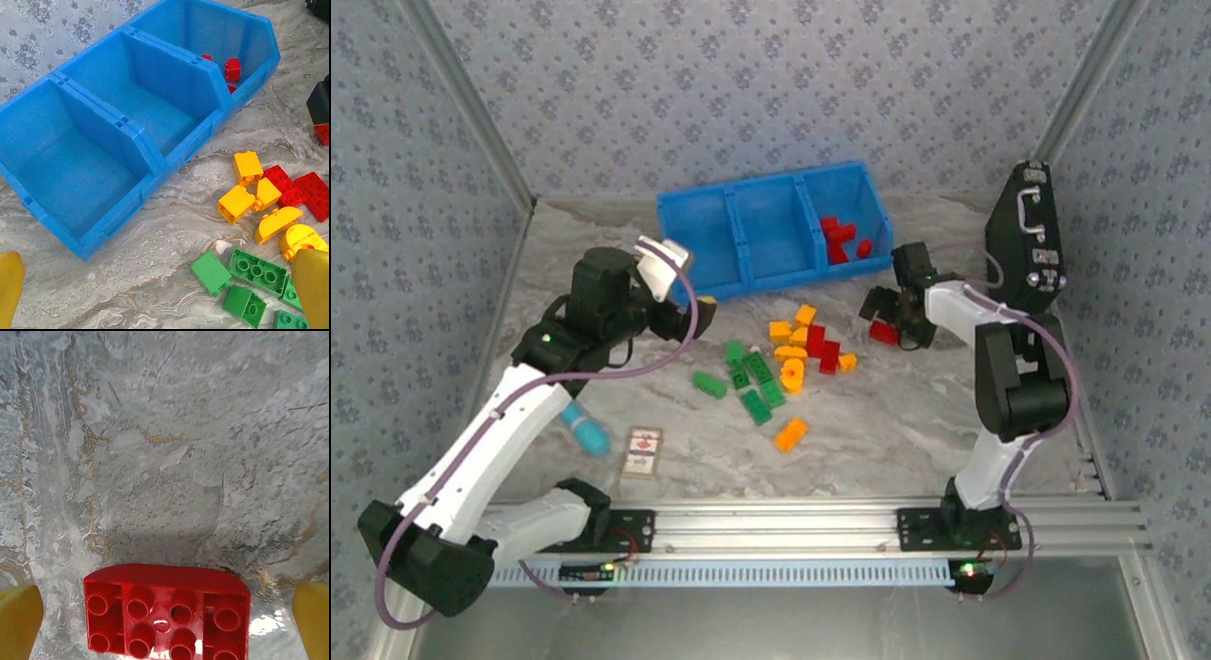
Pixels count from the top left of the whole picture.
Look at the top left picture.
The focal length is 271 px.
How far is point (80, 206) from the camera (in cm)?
41.2
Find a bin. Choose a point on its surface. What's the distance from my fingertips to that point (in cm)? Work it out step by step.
Where the fingertips would meet: pixel (156, 265), depth ≈ 9.3 cm
Bin: pixel (146, 154), depth ≈ 34.6 cm
Ahead = object depth - fingertip depth = 34.6 - 9.3 = 25.3 cm
Right of the fingertips ≈ -1.0 cm
Down from the fingertips ≈ -4.8 cm
Distance = √(ahead² + right² + down²) = √(25.3² + (-1.0)² + (-4.8)²) = 25.8 cm
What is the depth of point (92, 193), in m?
0.422
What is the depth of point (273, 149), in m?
0.432
